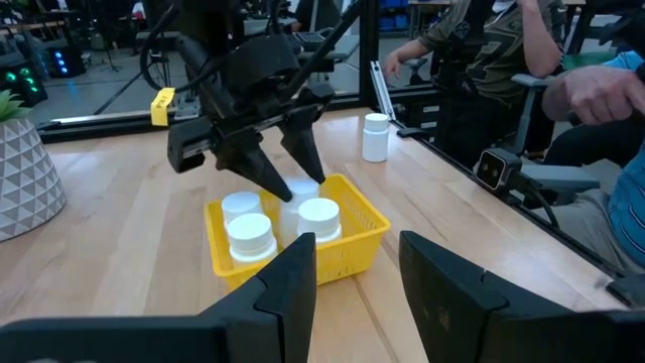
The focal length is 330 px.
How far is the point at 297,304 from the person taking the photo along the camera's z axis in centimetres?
7.1

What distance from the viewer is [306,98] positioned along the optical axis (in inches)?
13.58

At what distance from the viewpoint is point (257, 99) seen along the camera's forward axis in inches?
12.15

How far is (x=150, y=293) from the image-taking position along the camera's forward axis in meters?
0.295

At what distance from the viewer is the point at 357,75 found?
0.806 m

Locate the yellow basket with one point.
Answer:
(365,224)

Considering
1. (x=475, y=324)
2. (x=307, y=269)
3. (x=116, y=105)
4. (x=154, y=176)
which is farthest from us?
(x=116, y=105)

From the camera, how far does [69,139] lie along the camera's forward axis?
0.636 m

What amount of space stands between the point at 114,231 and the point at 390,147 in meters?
0.425

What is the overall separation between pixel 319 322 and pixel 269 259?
0.215 ft

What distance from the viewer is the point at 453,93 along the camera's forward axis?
0.856 meters

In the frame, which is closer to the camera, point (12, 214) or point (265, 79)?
point (265, 79)

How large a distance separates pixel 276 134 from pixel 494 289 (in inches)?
23.54

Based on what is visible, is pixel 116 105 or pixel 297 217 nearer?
pixel 297 217

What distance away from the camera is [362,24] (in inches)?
28.08

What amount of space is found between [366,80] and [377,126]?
0.300 m

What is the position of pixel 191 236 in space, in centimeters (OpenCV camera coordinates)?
(-15.0, 5.8, 36.7)

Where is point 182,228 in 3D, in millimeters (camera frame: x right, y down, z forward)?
(-166, 50, 381)
